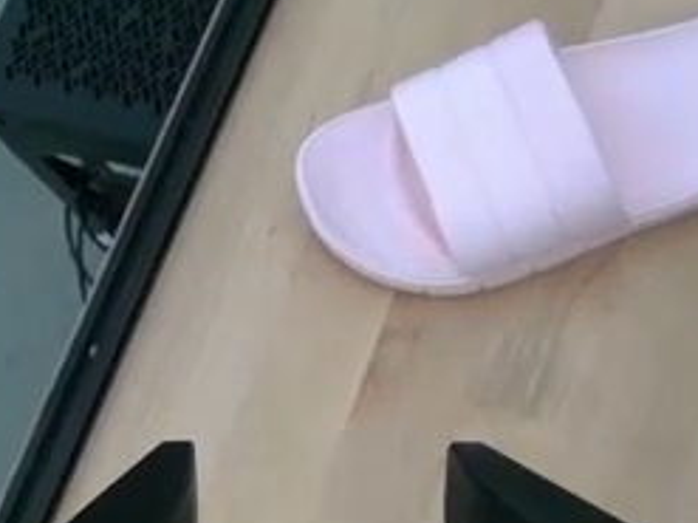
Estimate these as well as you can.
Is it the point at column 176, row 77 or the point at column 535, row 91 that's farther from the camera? the point at column 176, row 77
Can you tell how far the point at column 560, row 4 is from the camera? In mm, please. 468mm
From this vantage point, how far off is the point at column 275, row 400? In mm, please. 418mm
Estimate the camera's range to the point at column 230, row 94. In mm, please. 469mm
